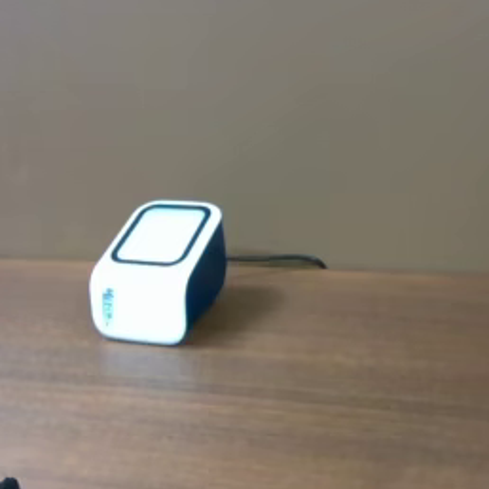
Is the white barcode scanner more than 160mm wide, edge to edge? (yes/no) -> no
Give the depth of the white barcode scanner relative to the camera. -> about 499mm
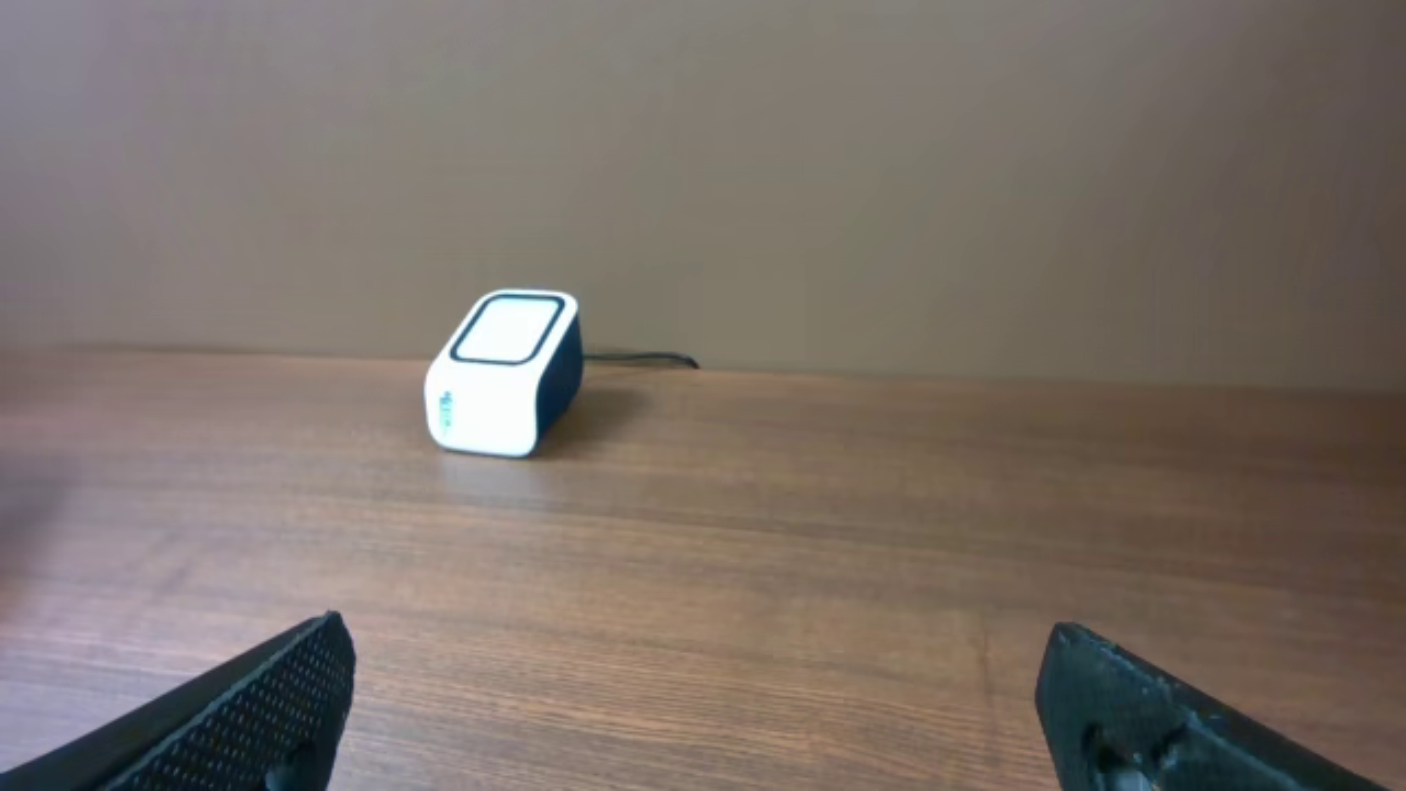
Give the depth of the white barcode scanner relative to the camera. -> about 501mm
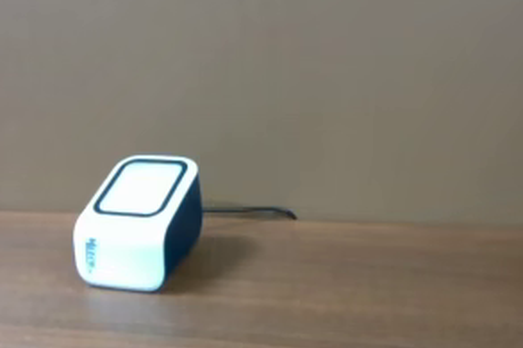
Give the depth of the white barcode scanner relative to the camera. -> about 501mm
